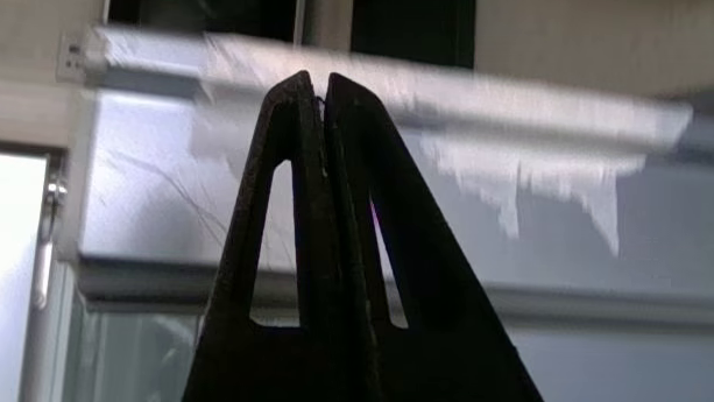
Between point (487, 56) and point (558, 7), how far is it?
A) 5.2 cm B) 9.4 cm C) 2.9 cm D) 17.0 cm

B) 9.4 cm

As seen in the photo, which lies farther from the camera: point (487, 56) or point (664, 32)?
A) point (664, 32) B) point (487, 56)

B) point (487, 56)

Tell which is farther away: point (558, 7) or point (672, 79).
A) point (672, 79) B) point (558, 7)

B) point (558, 7)

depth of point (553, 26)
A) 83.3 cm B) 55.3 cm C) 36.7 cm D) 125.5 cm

B) 55.3 cm

